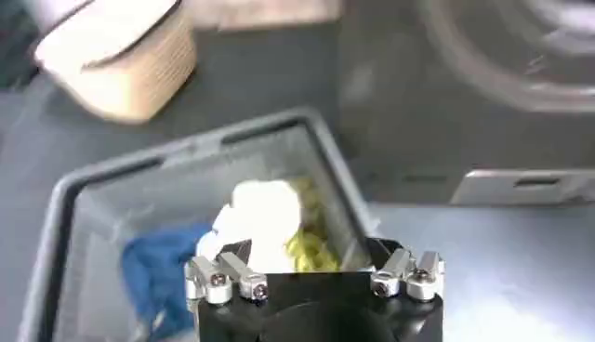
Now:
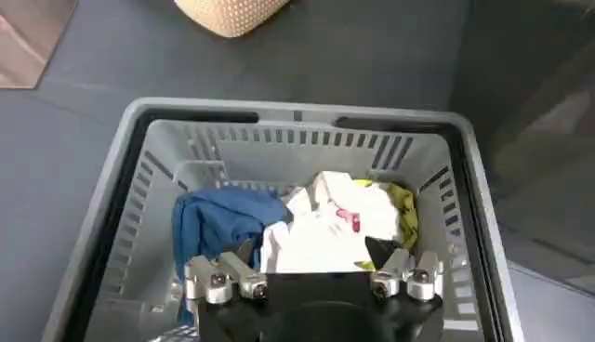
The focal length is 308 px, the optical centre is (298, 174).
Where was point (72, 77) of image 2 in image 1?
[6, 197]
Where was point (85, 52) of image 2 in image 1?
[16, 173]
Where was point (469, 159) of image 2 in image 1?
[317, 133]
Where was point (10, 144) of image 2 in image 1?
out of view
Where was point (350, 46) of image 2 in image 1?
[244, 95]
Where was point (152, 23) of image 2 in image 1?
[74, 131]
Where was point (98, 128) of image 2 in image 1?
[41, 230]
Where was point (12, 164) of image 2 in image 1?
out of view
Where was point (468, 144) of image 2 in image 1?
[316, 127]
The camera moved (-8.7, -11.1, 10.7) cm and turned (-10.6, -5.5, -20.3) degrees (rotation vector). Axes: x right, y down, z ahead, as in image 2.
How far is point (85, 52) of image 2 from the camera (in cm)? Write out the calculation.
Same point in image 1: (16, 173)
Lens distortion: small
With the camera's turn undone = (16, 173) rotated by (10.6, 5.5, 20.3) degrees = (81, 28)
Parallax in y = 28 − 52 = -24 px
Pixels from centre = 28 − 174 = -146 px
Depth = (focal length × move down − pixels from centre × move ahead) / parallax = (308 × (-11.1) − (-146) × 10.7) / (-24) = (-3418.8 − (-1562.2)) / (-24) = -1856.6 / (-24) = 77.4 cm
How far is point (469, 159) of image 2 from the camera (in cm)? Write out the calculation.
Same point in image 1: (317, 133)
Lens distortion: small
With the camera's turn undone = (317, 133) rotated by (10.6, 5.5, 20.3) degrees = (372, 88)
Parallax in x = 372 − 469 = -97 px
Pixels from centre = 372 − 298 = 74 px
Depth = (focal length × move right − pixels from centre × move ahead) / parallax = (308 × (-8.7) − 74 × 10.7) / (-97) = (-2679.6 − 791.8) / (-97) = -3471.4 / (-97) = 35.8 cm
